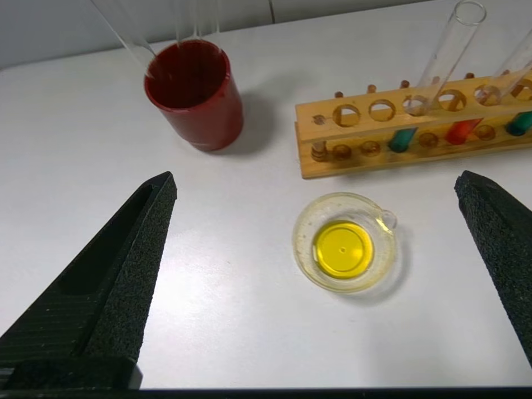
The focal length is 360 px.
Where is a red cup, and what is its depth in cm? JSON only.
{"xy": [189, 83], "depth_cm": 37.9}
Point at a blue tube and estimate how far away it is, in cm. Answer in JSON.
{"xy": [526, 119], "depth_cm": 33.8}
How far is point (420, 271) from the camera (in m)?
0.342
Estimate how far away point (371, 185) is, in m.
0.378
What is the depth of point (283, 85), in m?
0.431
